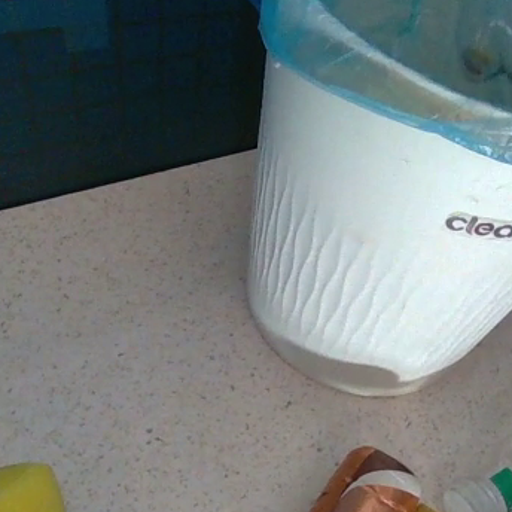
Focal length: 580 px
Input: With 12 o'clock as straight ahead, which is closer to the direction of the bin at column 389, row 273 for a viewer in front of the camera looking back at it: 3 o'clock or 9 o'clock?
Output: 9 o'clock.
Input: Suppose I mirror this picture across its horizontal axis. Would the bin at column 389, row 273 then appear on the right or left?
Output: Right.
